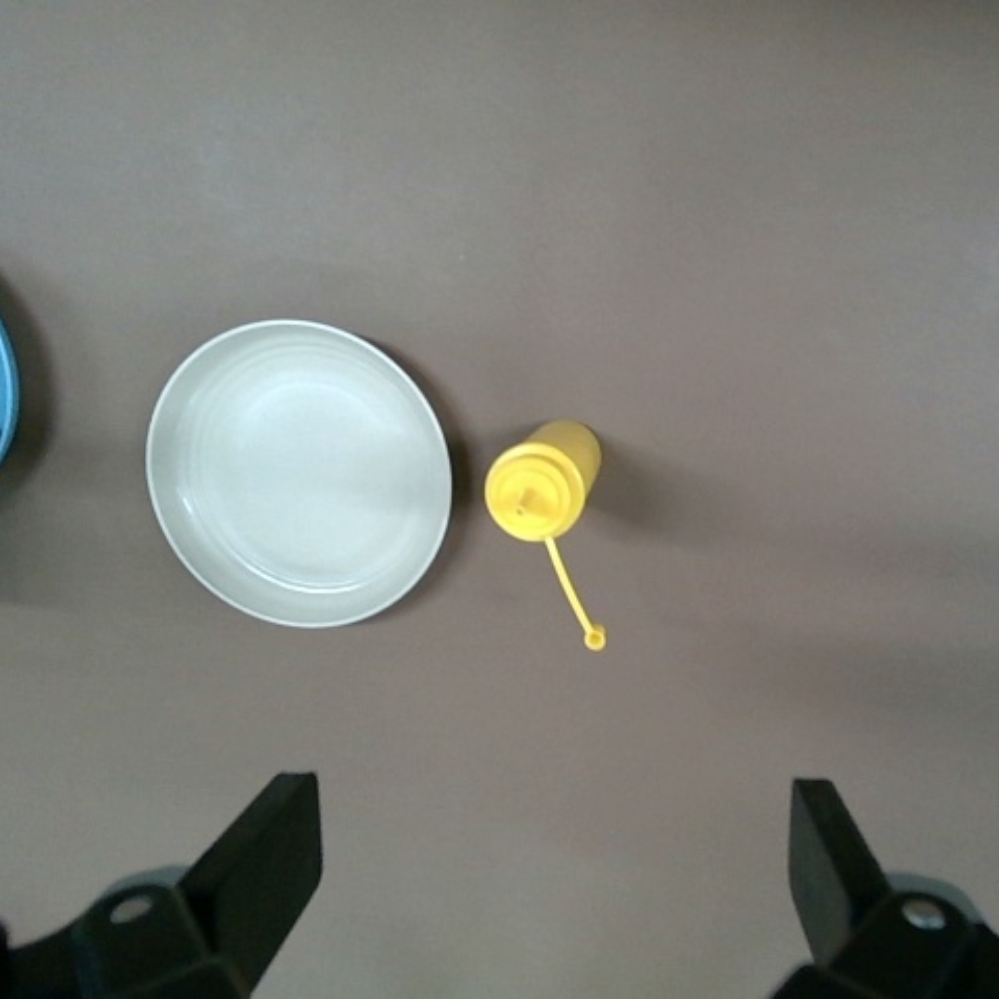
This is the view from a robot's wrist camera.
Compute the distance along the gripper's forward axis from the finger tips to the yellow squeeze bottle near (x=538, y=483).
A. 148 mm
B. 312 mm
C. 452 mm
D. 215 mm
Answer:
D. 215 mm
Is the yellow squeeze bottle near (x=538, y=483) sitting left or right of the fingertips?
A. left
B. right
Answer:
A. left
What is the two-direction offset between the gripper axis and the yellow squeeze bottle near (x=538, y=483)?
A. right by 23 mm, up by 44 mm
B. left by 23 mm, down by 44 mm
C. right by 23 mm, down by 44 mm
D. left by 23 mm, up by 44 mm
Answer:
D. left by 23 mm, up by 44 mm
